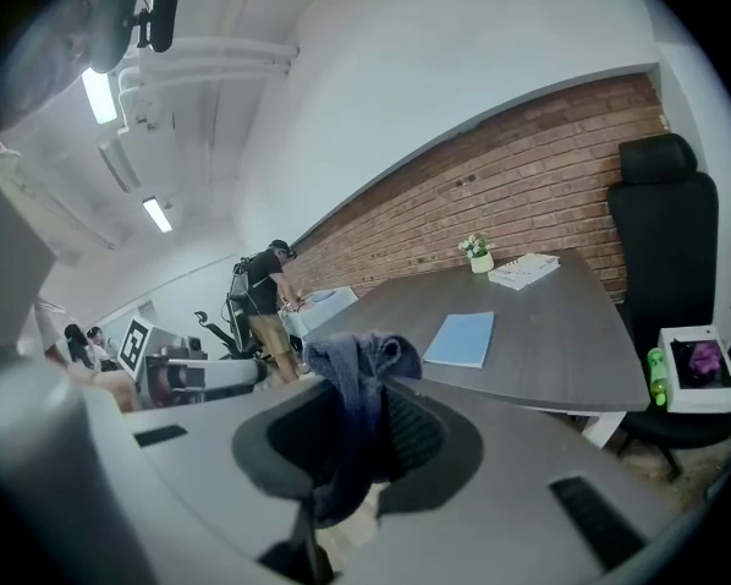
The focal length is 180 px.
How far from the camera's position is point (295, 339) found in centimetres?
179.0

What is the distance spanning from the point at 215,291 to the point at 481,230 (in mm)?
4409

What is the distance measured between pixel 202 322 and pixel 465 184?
2924mm

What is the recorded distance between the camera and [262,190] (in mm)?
1983

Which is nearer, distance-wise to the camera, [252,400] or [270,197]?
[252,400]

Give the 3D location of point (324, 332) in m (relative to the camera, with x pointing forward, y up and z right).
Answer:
(0.923, -0.205, -0.210)

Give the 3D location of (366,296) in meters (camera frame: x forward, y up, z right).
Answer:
(1.225, -0.029, 0.004)

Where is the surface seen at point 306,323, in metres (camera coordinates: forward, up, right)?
(1.488, -0.263, -0.495)

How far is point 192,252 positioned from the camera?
2918 mm

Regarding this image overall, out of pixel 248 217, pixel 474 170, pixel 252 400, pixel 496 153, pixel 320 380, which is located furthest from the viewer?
pixel 248 217

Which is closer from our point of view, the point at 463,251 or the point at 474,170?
the point at 474,170

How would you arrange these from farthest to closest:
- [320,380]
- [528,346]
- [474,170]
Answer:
[474,170] → [528,346] → [320,380]

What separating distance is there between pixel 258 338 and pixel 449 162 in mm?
1923

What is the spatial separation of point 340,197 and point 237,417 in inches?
53.93

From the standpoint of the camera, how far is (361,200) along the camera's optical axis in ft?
4.141

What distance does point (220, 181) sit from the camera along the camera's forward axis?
234.0cm

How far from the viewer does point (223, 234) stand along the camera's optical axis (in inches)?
131.94

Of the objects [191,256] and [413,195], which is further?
[191,256]

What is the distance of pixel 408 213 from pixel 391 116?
0.561m

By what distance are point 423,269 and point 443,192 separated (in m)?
0.499

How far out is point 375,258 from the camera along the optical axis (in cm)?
144.0

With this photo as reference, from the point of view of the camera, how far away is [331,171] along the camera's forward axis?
114.8 centimetres

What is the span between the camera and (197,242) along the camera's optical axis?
117.60 inches
